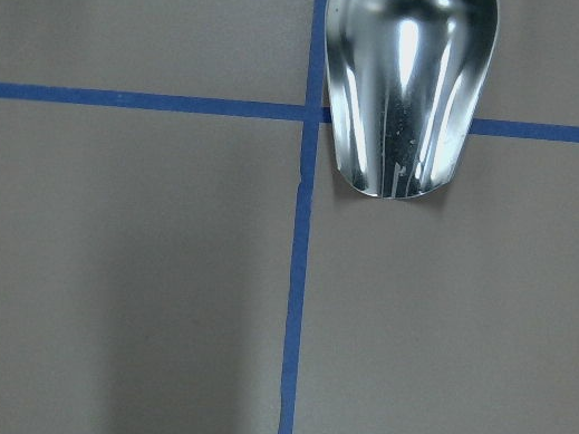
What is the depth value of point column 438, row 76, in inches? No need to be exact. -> 12 inches
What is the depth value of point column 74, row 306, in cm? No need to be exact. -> 33 centimeters
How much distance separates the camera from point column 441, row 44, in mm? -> 291 millimeters
